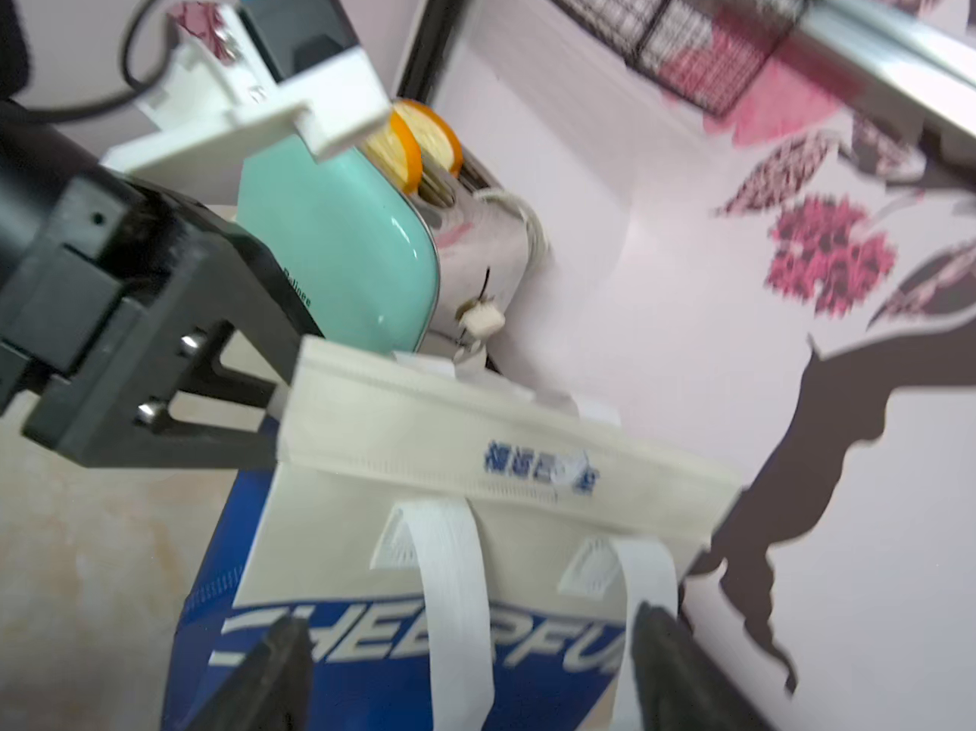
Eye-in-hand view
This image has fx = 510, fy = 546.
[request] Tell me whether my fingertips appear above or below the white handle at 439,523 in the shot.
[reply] Below
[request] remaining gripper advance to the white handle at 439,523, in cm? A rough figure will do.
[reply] About 6 cm
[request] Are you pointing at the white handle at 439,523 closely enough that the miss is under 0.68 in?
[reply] No
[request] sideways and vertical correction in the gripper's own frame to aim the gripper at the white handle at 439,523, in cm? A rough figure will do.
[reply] 1 cm left and 3 cm down
